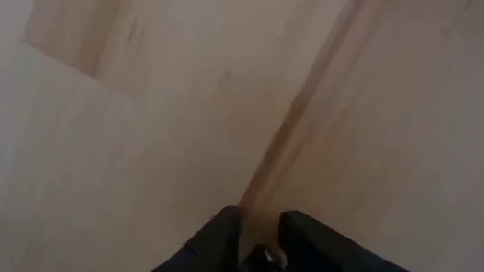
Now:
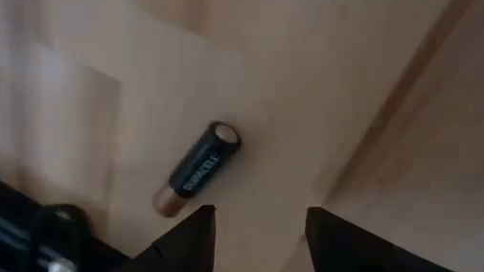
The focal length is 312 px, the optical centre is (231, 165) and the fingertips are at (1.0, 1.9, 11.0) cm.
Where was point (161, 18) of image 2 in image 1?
[54, 57]
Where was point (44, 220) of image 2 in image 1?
out of view
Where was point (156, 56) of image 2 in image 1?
[42, 96]
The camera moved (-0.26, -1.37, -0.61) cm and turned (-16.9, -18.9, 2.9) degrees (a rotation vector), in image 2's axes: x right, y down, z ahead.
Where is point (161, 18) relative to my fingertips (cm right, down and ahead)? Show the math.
In image 1: (54, 57)
Lens distortion: small
Corrected for the turn = (54, 57) rotated by (16.9, 18.9, -2.9) degrees = (150, -31)
Parallax in y = -31 - 18 = -49 px
Pixels from centre = -31 - 165 = -196 px
Depth = (focal length × move down - pixels from centre × move ahead) / parallax = (312 × (-1.37) - (-196) × (-0.61)) / (-49) = (-427.44 - 119.56) / (-49) = -547 / (-49) = 11.2 cm
Right of the camera = (x - centre x) × depth / focal length = (161 - 231) × 11.2 / 312 = -2.5 cm
Down from the camera = (y - centre y) × depth / focal length = (18 - 165) × 11.2 / 312 = -5.3 cm
From the fingertips = (right, down, depth) - fingertips = (-2.5, -5.3, 11.2) - (1.0, 1.9, 11.0) = (-3.5, -7.2, 0.2) cm
Between the fingers? no
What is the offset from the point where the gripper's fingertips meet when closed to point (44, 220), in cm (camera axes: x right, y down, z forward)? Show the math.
In image 1: out of view, so can't triangulate
Depth ≈ 17.1 cm
Right of the camera = (x - centre x) × depth / focal length = (44 - 231) × 17.1 / 312 = -10.2 cm
Down from the camera = (y - centre y) × depth / focal length = (220 - 165) × 17.1 / 312 = 3.0 cm
From the fingertips = (right, down, depth) - fingertips = (-10.2, 3.0, 17.1) - (1.0, 1.9, 11.0) = (-11.2, 1.1, 6.1) cm
Between the fingers? no
